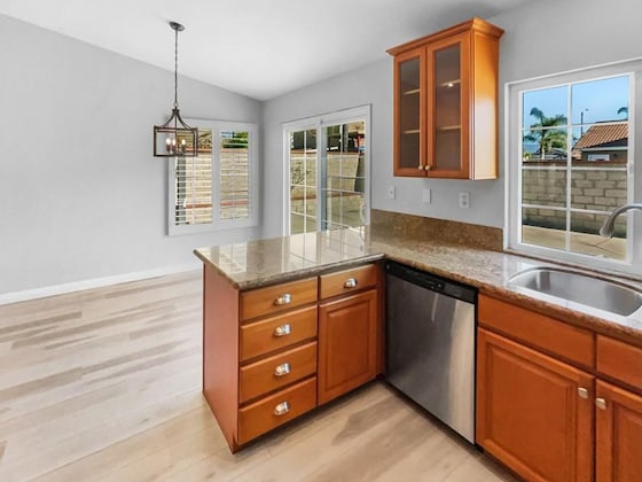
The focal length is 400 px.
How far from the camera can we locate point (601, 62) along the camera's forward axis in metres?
2.04

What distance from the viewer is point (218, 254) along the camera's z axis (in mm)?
2289

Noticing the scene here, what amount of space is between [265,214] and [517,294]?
4.32 m

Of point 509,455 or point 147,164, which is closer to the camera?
point 509,455

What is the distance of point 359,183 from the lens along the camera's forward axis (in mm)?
3783

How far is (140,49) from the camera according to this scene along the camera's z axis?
13.9 ft

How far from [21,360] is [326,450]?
235 centimetres

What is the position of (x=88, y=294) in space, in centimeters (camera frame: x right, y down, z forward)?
(-255, 58, 434)

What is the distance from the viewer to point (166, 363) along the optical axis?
9.30 feet

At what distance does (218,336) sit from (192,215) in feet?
10.9

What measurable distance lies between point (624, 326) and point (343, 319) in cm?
127

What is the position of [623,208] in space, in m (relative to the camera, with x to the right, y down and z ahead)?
(1.26, -0.14, 1.71)

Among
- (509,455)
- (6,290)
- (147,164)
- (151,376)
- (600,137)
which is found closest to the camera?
(509,455)

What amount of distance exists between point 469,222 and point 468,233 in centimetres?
8

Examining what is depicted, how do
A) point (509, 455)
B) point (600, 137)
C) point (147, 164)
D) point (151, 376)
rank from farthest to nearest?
1. point (147, 164)
2. point (151, 376)
3. point (600, 137)
4. point (509, 455)

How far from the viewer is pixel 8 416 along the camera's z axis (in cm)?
220

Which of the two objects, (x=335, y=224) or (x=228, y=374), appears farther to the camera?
(x=335, y=224)

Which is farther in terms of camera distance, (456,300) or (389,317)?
(389,317)

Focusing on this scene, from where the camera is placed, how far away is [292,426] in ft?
7.12

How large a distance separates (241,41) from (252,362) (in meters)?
2.88

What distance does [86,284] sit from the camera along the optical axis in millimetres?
4495

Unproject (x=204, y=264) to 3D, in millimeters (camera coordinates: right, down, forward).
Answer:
(-675, 136, 2305)

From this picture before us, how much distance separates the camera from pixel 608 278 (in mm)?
2001
